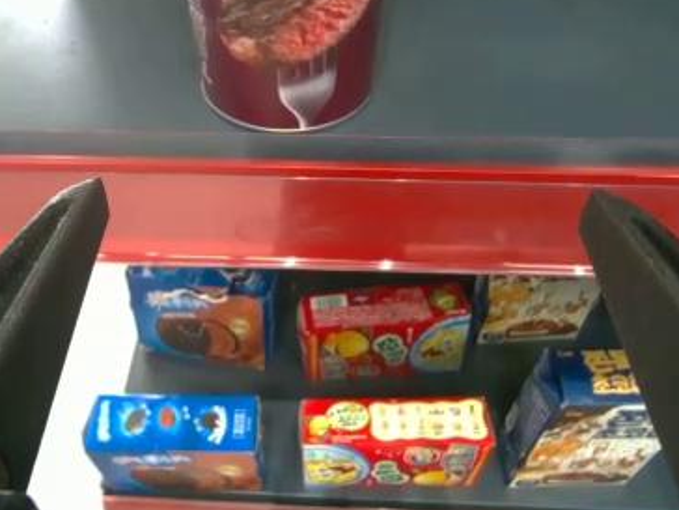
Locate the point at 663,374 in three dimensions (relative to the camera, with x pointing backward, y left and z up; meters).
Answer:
(-0.102, -0.052, -0.019)

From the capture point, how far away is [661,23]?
239 mm

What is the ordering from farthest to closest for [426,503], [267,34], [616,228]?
[426,503]
[267,34]
[616,228]

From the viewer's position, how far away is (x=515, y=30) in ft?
0.761

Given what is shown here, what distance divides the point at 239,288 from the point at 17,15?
0.281 metres

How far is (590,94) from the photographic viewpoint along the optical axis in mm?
209

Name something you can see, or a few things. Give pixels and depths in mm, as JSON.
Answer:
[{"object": "shelf", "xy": [594, 77], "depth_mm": 214}]

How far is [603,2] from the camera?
9.73 inches

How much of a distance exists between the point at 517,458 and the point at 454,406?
66 mm

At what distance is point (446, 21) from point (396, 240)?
9.5cm

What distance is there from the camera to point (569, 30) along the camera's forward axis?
0.233 m

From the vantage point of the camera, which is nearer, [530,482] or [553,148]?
[553,148]

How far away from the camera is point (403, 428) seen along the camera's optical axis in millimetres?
434

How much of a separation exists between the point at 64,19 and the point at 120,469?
0.323 meters

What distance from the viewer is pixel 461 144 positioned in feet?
0.623

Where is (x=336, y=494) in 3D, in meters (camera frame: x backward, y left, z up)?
(-0.464, 0.003, -0.180)

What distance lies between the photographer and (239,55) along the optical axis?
17.4 cm

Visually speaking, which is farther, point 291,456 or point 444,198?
point 291,456
